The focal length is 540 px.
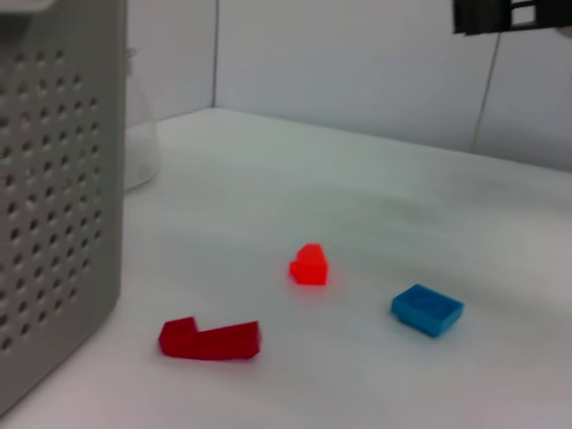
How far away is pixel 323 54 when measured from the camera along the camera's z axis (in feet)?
2.55

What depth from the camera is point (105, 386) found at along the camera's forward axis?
0.25 meters

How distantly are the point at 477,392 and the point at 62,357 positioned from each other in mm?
196

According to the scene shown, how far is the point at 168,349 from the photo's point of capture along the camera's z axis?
0.27m

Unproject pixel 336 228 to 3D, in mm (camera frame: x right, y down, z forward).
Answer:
(46, 8, 446)

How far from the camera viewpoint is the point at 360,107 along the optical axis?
787 millimetres

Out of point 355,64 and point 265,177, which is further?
point 355,64

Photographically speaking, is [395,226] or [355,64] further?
[355,64]

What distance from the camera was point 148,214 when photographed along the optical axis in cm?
43.3

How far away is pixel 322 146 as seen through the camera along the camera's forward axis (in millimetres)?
694

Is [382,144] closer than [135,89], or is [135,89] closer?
[135,89]

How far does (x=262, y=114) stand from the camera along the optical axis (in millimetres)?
833

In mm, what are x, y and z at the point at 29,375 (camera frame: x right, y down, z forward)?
(-102, 64, 222)

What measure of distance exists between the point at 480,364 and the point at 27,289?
224 mm

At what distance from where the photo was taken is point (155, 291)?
0.32m

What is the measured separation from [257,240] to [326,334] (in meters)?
0.12

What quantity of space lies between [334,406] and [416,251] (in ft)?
0.65

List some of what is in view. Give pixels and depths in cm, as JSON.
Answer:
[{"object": "dark red block", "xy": [210, 339], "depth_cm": 27.0}, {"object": "orange-red block", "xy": [308, 264], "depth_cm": 34.9}, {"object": "blue block", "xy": [428, 308], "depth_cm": 31.5}]
